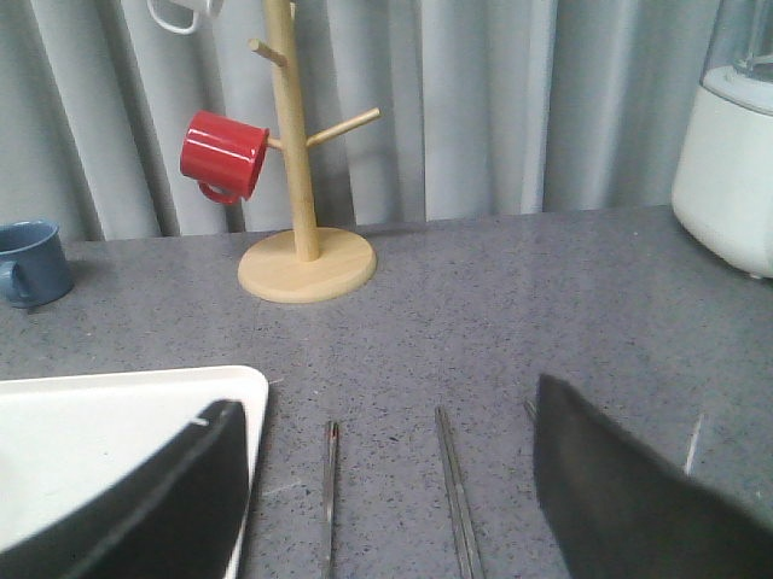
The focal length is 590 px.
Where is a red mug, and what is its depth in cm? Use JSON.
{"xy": [224, 150], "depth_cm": 54.8}
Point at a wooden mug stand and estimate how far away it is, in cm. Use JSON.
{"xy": [307, 264], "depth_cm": 63.1}
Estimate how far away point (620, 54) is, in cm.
64.9
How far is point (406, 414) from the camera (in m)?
0.452
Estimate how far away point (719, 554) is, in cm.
6.3
